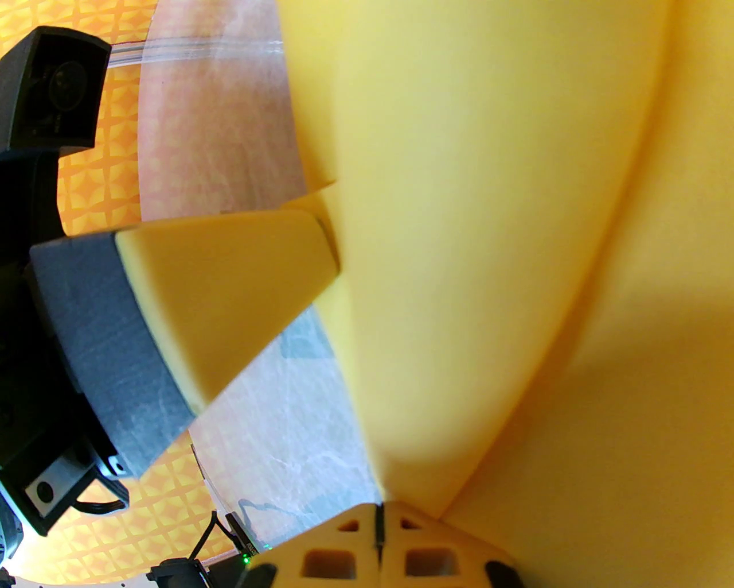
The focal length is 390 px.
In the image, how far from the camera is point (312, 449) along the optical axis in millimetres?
124

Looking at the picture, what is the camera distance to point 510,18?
36 mm

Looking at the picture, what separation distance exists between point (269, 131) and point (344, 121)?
0.04 meters

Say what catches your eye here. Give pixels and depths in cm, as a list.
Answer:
- sheet [487, 230]: 5.0 cm

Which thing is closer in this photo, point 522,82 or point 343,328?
point 522,82

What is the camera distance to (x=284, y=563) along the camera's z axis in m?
0.06

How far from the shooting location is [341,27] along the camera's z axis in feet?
0.20

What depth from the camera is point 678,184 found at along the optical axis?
2.9cm

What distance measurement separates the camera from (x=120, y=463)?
7.4 cm

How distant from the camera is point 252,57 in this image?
0.320 feet

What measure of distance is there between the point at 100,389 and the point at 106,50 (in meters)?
0.12

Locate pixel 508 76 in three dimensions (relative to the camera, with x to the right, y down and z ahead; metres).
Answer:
(0.018, -0.031, 0.040)

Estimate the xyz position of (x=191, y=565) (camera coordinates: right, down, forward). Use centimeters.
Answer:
(-20.8, 28.6, 32.8)

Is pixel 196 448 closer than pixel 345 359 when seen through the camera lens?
No

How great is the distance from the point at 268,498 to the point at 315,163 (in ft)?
0.65

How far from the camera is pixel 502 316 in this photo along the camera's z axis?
2.04 inches

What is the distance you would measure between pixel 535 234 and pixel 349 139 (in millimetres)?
41

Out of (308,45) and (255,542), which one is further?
(255,542)
